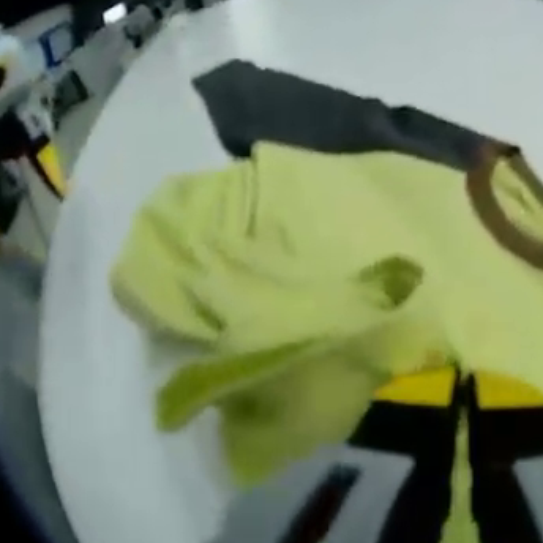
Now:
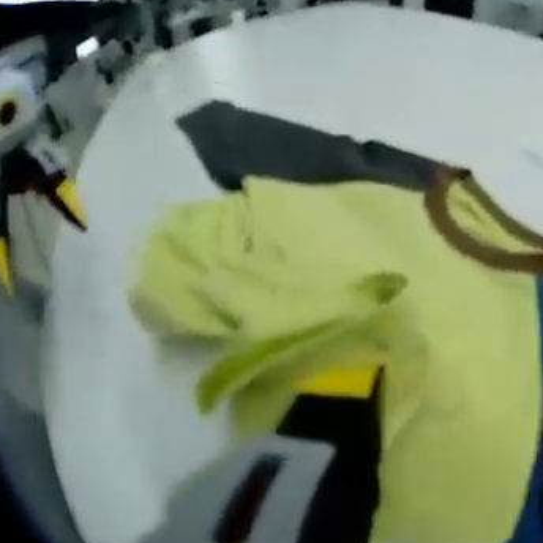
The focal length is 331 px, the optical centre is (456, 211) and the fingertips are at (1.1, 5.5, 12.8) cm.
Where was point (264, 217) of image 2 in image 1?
[271, 192]
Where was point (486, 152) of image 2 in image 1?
[535, 129]
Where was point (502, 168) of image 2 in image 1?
out of view
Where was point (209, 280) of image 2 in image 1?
[194, 269]
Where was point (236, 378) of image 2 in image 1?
[204, 393]
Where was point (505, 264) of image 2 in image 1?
out of view
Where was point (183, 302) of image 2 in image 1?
[166, 293]
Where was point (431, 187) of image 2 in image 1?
[474, 166]
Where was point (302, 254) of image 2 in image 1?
[310, 241]
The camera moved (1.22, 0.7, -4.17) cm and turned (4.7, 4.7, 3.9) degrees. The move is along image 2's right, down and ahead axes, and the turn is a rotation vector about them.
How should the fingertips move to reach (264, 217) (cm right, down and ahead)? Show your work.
Same point in image 1: (271, 192)
Lens distortion: too large to triangulate
Estimated depth ≈ 22.6 cm
Right of the camera ≈ -14.9 cm
Down from the camera ≈ 0.4 cm
From the fingertips = (right, down, depth) - fingertips = (-14.9, 0.4, 22.6) - (1.1, 5.5, 12.8) = (-16.0, -5.1, 9.8) cm
Between the fingers? no
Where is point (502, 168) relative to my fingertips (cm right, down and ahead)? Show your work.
Same point in image 1: out of view, so can't triangulate
Estimated depth ≈ 32.8 cm
Right of the camera = (x - centre x) × depth / focal length = (502 - 456) × 32.8 / 331 = 4.6 cm
Down from the camera = (y - centre y) × depth / focal length = (168 - 211) × 32.8 / 331 = -4.3 cm
From the fingertips = (right, down, depth) - fingertips = (4.6, -4.3, 32.8) - (1.1, 5.5, 12.8) = (3.5, -9.8, 20.0) cm
Between the fingers? no
